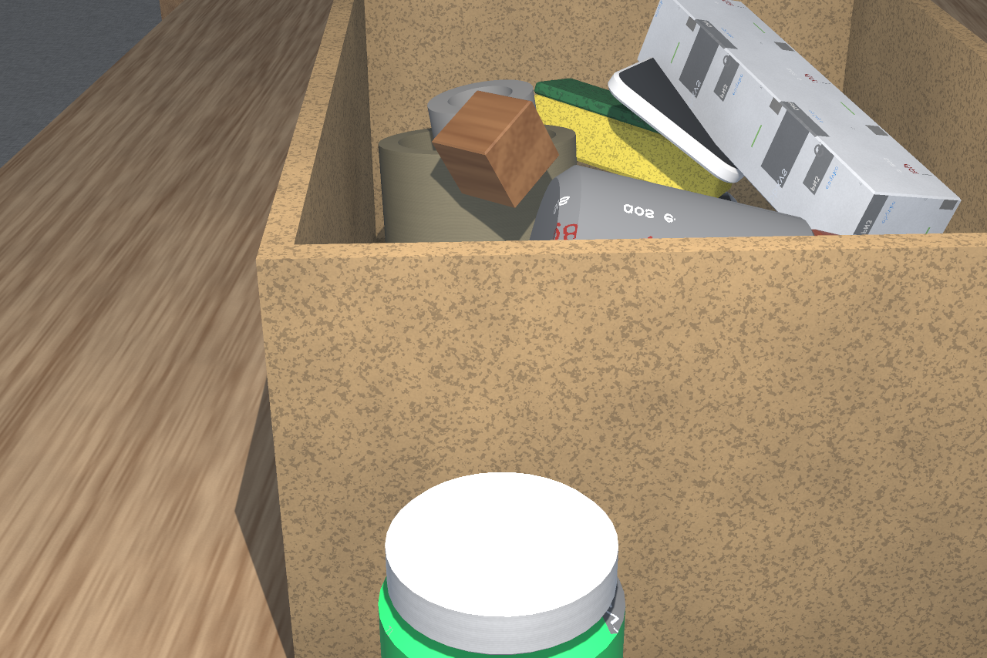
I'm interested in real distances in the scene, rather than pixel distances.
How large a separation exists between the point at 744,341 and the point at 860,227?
144 millimetres

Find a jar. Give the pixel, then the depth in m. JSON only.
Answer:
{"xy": [501, 573], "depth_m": 0.307}

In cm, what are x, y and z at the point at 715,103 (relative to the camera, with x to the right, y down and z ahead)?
(10.3, -10.5, 61.4)

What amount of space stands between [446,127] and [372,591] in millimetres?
207

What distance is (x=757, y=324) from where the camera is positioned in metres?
0.41

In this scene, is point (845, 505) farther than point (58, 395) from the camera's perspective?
No

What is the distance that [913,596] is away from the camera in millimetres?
463

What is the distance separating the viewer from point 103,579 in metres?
0.53

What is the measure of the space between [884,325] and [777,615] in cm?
11.7

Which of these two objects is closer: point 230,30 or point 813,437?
point 813,437

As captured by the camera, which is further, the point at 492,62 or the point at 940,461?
the point at 492,62

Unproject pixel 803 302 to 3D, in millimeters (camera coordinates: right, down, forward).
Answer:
(96, -8, 408)

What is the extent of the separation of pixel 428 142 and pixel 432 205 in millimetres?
73

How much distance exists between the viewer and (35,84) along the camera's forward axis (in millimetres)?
3123

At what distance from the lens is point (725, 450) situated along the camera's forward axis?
0.43 metres

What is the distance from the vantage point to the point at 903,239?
406 millimetres

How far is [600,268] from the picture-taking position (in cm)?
40.0

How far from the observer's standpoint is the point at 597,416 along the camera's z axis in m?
0.42
